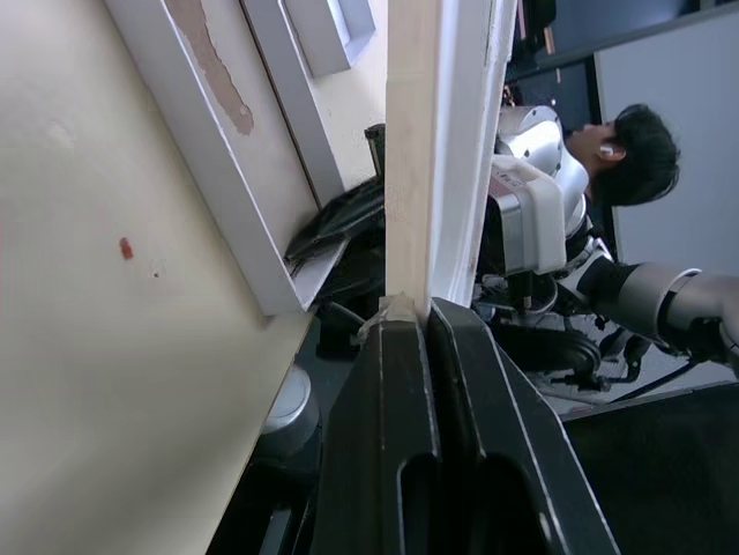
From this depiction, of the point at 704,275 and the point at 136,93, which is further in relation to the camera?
the point at 704,275

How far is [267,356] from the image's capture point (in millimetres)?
182

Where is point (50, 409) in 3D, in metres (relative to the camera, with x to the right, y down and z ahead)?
(-0.076, 0.031, 0.108)

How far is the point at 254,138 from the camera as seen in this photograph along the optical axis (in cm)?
19.6

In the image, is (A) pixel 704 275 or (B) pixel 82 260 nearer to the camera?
(B) pixel 82 260

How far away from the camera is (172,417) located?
13.9 cm

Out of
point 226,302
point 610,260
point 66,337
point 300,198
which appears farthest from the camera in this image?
point 610,260

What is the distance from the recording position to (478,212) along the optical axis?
0.13 m

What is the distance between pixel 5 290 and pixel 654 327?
352mm

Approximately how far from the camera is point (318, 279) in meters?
0.20

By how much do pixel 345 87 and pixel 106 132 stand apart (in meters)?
0.20

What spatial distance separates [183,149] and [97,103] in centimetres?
2.9

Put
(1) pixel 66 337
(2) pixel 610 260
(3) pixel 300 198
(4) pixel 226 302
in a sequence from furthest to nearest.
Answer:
(2) pixel 610 260
(3) pixel 300 198
(4) pixel 226 302
(1) pixel 66 337

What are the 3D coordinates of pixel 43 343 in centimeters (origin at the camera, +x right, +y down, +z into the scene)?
(-7.8, 1.6, 10.7)

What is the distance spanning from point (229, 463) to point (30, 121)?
11.8cm

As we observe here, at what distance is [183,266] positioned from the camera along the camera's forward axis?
0.481 feet

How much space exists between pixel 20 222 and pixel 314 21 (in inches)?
7.20

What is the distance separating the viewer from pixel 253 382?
0.17 meters

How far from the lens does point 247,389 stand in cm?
17.0

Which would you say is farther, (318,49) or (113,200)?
(318,49)

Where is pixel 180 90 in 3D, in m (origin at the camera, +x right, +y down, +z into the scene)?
(-0.060, -0.060, 0.143)

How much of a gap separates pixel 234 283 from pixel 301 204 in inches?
2.80

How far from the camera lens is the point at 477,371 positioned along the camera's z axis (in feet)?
0.22
